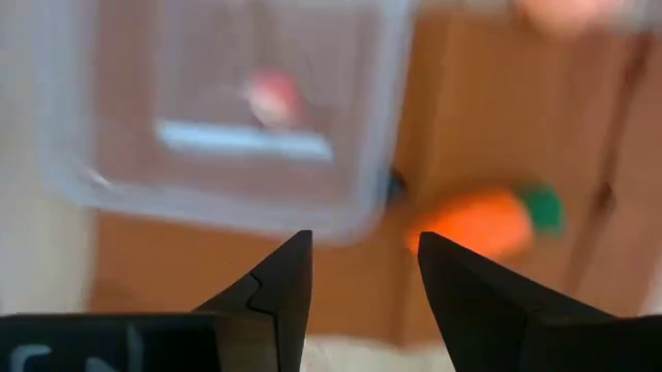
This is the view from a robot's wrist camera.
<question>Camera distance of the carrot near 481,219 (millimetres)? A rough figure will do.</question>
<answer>198 millimetres</answer>
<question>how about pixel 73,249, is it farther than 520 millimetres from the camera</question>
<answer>no</answer>
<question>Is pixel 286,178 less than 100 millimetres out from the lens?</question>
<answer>no</answer>
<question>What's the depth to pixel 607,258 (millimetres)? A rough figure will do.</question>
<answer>229 millimetres</answer>
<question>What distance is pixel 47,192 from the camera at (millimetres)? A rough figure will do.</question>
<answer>234 millimetres</answer>
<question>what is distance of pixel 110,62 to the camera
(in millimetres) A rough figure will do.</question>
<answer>216 millimetres</answer>
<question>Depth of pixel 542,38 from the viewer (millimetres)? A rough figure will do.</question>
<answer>205 millimetres</answer>
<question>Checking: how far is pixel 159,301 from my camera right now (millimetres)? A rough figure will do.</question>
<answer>243 millimetres</answer>
